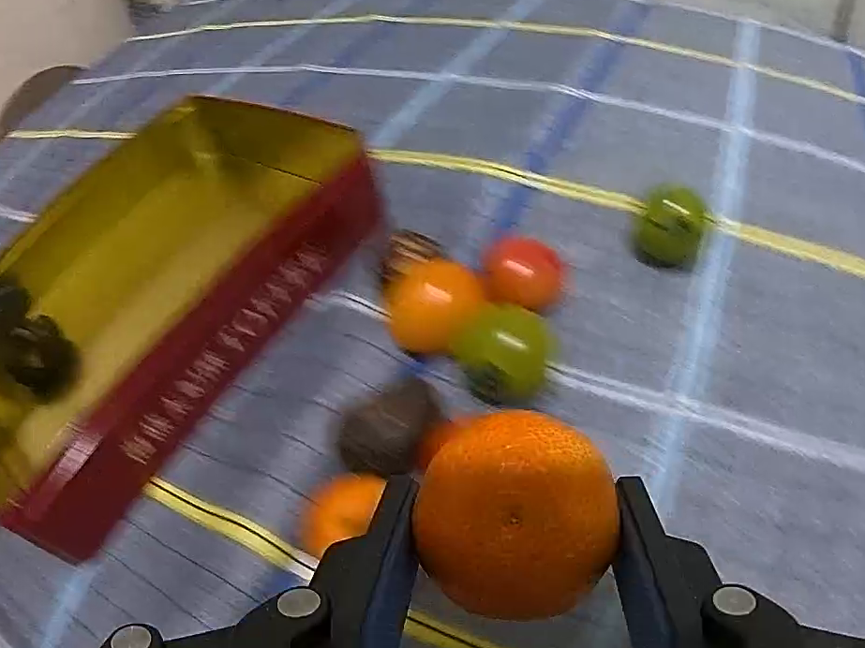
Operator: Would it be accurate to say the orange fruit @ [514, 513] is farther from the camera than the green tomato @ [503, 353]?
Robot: no
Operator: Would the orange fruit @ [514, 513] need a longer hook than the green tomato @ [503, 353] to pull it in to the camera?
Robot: no
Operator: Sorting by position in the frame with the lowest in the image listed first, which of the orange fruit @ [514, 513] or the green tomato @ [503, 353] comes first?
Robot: the orange fruit
